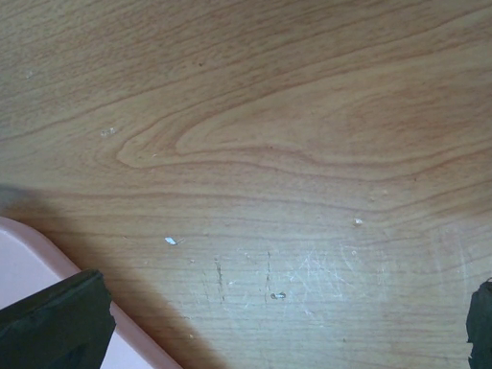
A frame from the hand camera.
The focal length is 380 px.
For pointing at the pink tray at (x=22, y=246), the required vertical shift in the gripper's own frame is down.
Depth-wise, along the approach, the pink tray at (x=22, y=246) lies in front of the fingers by 4.7 cm.
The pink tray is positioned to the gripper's left.
